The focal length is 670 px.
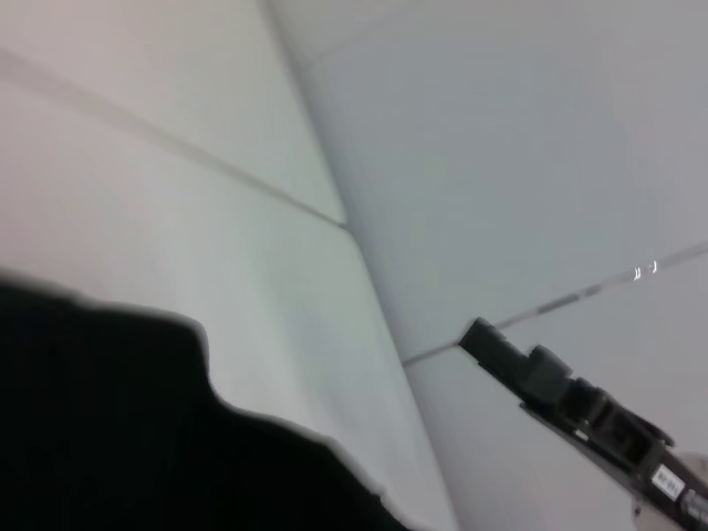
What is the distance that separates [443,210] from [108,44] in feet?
1.260

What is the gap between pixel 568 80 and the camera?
0.674m

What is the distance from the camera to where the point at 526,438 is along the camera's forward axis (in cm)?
67.4

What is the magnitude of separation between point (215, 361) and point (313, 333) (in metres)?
0.160

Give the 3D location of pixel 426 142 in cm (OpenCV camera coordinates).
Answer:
(8.6, -13.7, 72.8)

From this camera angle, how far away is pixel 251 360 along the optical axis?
43.5 cm

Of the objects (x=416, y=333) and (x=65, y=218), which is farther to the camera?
(x=416, y=333)

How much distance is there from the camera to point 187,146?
19.14 inches

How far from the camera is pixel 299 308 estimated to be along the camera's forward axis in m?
0.542

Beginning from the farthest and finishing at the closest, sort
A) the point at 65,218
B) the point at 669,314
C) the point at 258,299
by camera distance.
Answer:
the point at 669,314
the point at 258,299
the point at 65,218

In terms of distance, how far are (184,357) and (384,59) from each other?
49.1 cm

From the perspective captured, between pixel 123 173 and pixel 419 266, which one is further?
pixel 419 266

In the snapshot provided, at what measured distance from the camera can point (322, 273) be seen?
2.050ft

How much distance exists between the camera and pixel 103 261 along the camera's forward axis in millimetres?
342

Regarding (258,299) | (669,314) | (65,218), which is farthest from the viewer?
(669,314)

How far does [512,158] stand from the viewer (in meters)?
0.693

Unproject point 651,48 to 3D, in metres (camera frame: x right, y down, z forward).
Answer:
(0.289, -0.210, 0.647)

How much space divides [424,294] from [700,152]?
0.294 m

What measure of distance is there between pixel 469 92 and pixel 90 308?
1.670 ft

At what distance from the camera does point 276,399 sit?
44.2cm

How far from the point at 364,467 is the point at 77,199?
0.990 feet

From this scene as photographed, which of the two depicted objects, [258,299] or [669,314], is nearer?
[258,299]

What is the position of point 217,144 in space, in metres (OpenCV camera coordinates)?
(-0.102, -0.099, 0.535)
